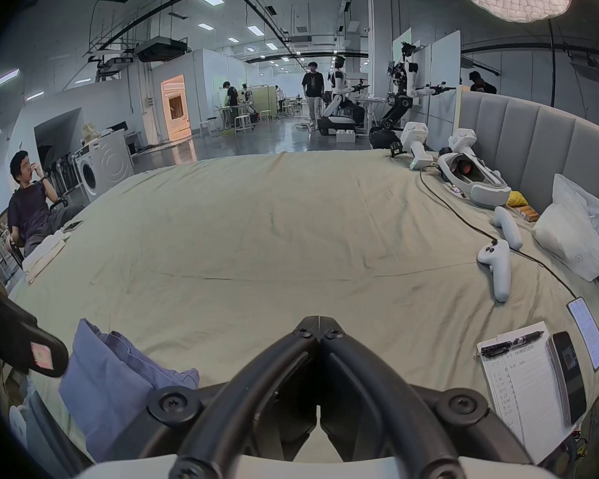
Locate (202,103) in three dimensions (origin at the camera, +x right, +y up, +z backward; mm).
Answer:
(-3189, 4198, -5310)

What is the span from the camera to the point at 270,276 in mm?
320

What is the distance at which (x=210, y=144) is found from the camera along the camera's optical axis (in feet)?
13.817

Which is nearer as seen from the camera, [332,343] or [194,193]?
[332,343]

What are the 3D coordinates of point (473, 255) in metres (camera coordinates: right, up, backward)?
(0.324, -0.036, -0.301)

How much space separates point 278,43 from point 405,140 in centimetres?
726.1

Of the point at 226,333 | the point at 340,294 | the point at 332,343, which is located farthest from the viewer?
the point at 340,294

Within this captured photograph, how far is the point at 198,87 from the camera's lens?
4997 millimetres

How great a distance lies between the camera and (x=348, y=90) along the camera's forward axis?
2993 millimetres

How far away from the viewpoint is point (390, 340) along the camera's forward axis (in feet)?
0.716

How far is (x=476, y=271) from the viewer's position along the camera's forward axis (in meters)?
0.273

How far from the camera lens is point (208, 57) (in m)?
4.588

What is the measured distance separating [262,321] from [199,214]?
1.186 ft

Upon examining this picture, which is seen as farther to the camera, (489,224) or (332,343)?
(489,224)

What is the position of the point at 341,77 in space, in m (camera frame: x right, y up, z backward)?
(0.670, 2.812, -2.870)

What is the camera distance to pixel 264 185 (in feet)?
2.008

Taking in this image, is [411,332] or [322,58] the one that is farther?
[322,58]

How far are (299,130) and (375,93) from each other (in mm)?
2264

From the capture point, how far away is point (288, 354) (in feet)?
0.233

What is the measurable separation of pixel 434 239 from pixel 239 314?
0.367 metres

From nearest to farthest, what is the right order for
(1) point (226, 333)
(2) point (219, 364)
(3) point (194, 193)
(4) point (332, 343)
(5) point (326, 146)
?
(4) point (332, 343), (2) point (219, 364), (1) point (226, 333), (3) point (194, 193), (5) point (326, 146)

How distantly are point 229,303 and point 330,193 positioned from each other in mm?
376

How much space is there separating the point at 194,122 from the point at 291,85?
3375 mm
